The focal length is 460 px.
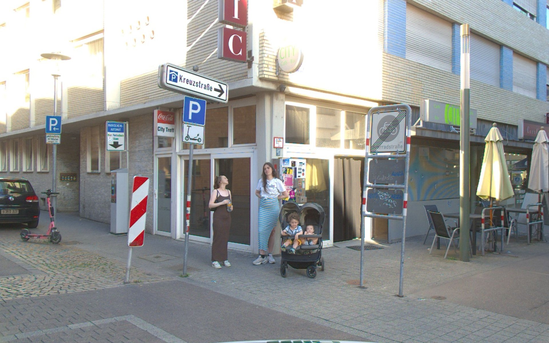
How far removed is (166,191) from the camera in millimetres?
13021

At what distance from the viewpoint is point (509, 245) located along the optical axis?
1104 cm

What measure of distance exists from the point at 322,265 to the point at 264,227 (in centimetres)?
125

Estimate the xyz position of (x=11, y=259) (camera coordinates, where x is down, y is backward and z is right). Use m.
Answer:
(1.63, -8.67, -5.03)

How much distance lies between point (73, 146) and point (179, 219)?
9.86 m

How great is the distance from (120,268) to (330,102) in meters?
5.47

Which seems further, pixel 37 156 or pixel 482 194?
pixel 37 156

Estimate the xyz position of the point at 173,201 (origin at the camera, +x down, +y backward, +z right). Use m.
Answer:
(0.77, -11.39, -2.60)

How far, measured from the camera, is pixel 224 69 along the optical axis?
9.63m

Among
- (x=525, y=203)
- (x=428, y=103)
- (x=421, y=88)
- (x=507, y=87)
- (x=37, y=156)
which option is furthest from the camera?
(x=37, y=156)

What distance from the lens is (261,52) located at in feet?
27.7

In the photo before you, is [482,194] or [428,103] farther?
[428,103]

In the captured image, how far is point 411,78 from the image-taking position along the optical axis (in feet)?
38.1

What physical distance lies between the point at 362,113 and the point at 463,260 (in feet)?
13.1

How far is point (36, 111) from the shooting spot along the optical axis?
18366mm

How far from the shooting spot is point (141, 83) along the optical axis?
1233 cm

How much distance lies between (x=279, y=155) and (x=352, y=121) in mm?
4498

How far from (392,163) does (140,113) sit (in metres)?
6.64

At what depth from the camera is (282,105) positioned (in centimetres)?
900

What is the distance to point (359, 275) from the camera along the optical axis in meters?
7.50

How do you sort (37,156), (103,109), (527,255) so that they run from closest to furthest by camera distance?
1. (527,255)
2. (103,109)
3. (37,156)

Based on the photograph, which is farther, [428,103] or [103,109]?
[103,109]

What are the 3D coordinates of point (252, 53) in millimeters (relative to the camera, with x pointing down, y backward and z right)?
(-1994, -8379, -491)
